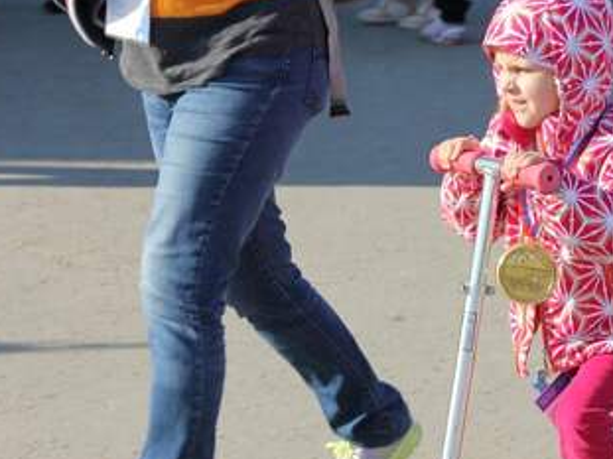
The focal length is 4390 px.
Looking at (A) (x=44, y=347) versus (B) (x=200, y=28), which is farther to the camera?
(A) (x=44, y=347)

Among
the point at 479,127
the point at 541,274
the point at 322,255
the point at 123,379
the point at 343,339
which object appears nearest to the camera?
the point at 541,274

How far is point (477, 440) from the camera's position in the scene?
11.2m

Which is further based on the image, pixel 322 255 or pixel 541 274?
pixel 322 255

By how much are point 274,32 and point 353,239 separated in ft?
19.8

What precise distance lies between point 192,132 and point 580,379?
95 centimetres

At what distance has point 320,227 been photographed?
1540cm

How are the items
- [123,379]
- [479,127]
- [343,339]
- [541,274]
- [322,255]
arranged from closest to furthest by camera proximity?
[541,274] < [343,339] < [123,379] < [322,255] < [479,127]

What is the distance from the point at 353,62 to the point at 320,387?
11667mm

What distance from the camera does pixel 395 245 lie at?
14959 mm

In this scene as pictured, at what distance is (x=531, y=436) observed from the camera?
37.0ft

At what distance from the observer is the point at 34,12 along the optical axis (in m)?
25.0

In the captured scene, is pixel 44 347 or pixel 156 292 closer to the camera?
pixel 156 292

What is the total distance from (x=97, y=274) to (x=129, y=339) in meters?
1.43

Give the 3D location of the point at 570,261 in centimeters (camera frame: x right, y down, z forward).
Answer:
(53, 6, 880)

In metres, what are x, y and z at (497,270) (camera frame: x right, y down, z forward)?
(0.36, 0.08, 8.26)

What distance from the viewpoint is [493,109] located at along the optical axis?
19323mm

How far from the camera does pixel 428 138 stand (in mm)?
18220

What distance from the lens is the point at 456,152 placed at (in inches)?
338

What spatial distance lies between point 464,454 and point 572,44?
99.4 inches

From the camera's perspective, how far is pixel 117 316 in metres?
13.4

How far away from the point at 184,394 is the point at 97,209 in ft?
22.4

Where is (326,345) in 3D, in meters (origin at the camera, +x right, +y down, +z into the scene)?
(0.04, 0.26, 9.97)
